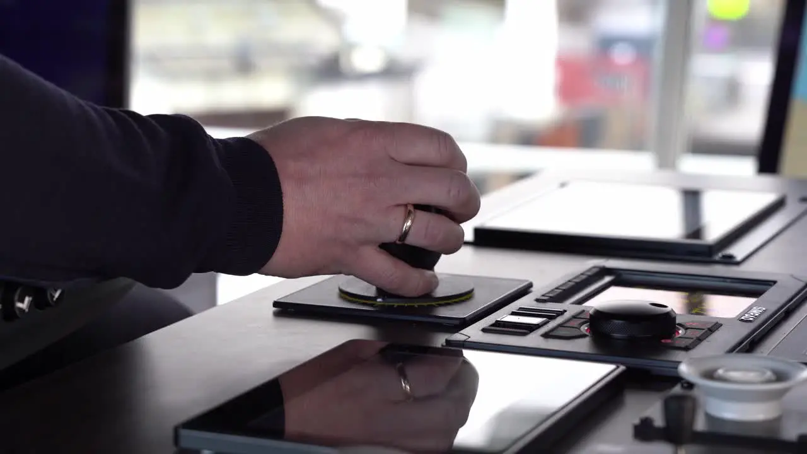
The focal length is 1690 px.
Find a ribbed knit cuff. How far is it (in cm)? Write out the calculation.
Position in the image: (251, 207)
Endpoints: (249, 273), (253, 140)
Size in pixels = sqrt((253 - 249)^2 + (273 - 140)^2) = 133 px
True size: about 8.1 cm
Distance = focal length * true size / size in pixels = 1690 * 8.1 / 133 = 102.9 cm
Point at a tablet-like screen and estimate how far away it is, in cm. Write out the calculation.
Position in the image: (636, 212)
Endpoints: (486, 224), (781, 198)
Size in pixels = sqrt((781 - 486)^2 + (224 - 198)^2) = 296 px
True size: about 26.7 cm
Distance = focal length * true size / size in pixels = 1690 * 26.7 / 296 = 152.4 cm
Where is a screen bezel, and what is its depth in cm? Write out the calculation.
Position in the image: (644, 240)
Endpoints: (481, 226), (772, 213)
Size in pixels = sqrt((772 - 481)^2 + (226 - 213)^2) = 291 px
True size: about 23.3 cm
Distance = focal length * true size / size in pixels = 1690 * 23.3 / 291 = 135.3 cm
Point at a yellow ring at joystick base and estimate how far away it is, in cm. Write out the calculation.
Position in the image: (432, 299)
Endpoints: (339, 295), (473, 293)
Size in pixels = sqrt((473 - 339)^2 + (295 - 293)^2) = 134 px
True size: about 9.0 cm
Distance = focal length * true size / size in pixels = 1690 * 9.0 / 134 = 113.5 cm
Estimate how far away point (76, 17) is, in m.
1.902
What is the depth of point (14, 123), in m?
0.921
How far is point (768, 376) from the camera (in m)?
0.851
